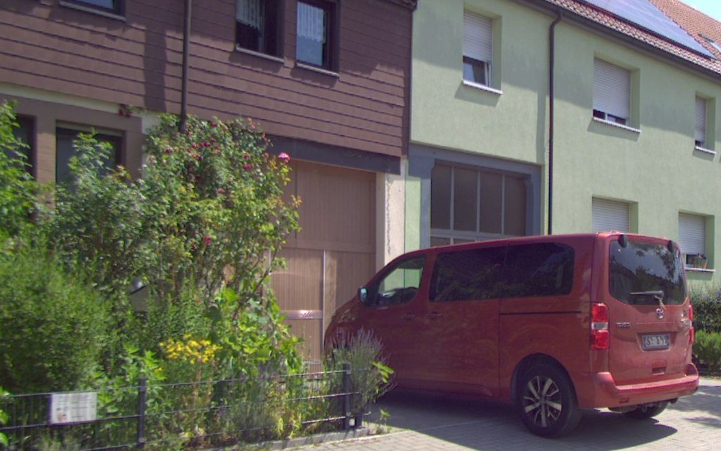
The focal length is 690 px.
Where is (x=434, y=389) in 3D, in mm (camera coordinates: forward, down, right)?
(7496, 1740, 819)

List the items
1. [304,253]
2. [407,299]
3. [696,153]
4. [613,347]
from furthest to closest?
[696,153] → [304,253] → [407,299] → [613,347]

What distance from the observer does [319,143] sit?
10851mm

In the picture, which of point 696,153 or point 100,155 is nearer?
point 100,155

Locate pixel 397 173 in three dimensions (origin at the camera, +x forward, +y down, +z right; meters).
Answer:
(11.66, -0.82, 0.64)

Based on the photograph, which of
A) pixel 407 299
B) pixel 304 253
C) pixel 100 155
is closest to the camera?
pixel 407 299

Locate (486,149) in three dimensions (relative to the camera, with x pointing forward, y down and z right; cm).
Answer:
(1263, -133, 232)

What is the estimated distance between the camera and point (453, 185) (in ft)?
41.2

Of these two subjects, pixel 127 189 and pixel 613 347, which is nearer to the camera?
pixel 613 347

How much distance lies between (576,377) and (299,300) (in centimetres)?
558

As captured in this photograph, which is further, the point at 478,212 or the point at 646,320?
the point at 478,212

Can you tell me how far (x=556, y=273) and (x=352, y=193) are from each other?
5.42 metres

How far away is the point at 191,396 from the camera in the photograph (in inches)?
232

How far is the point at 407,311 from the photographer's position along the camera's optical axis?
795 cm

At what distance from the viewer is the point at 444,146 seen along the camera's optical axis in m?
12.2

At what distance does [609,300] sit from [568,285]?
1.79 feet

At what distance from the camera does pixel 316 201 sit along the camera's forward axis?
36.4 ft

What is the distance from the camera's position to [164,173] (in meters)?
8.22

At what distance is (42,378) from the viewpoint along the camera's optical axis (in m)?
5.13

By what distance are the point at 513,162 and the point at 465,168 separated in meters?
1.02

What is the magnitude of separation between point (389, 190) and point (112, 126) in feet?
14.1

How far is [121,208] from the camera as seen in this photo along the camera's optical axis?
23.5ft

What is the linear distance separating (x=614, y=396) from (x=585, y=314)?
2.42 feet
